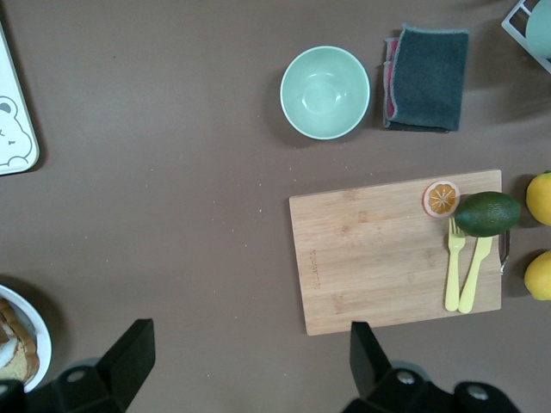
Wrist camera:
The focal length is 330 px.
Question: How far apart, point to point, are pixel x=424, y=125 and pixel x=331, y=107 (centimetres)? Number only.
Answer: 13.6

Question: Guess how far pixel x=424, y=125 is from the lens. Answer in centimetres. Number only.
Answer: 47.7

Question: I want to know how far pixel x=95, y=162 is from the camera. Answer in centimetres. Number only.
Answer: 51.2

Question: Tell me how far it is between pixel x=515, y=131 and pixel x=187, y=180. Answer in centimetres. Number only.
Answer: 51.4

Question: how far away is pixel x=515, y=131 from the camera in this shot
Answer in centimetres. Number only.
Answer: 51.1

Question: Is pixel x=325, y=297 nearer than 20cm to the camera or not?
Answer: no

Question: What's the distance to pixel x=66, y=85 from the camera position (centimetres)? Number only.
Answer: 49.0

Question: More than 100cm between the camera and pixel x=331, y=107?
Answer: no

